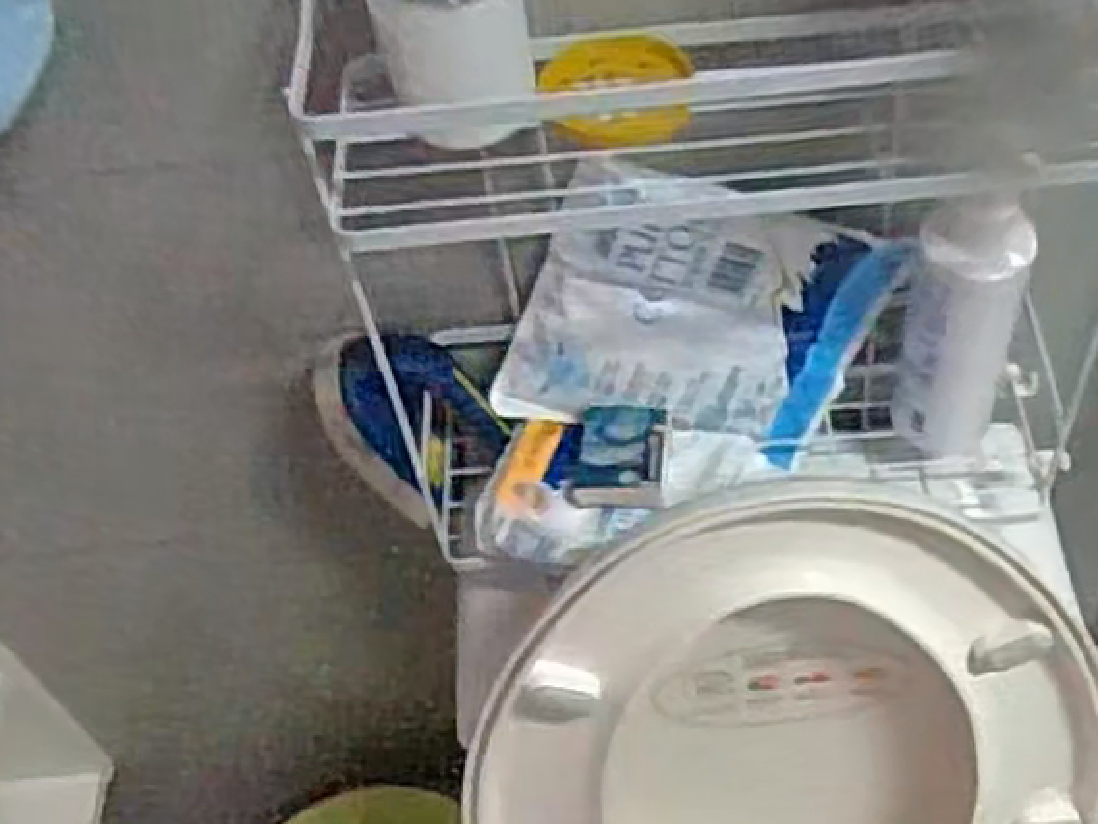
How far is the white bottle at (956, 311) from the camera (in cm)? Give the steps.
Edges: (987, 195), (933, 459)
Physical size ≈ 14.8 cm
Size in the image = sqrt((987 - 933)^2 + (459 - 195)^2) = 269 px
Focal length ≈ 1320 px
Distance from the camera = focal length * physical size / size in the image = 1320 * 14.8 / 269 = 72.6 cm
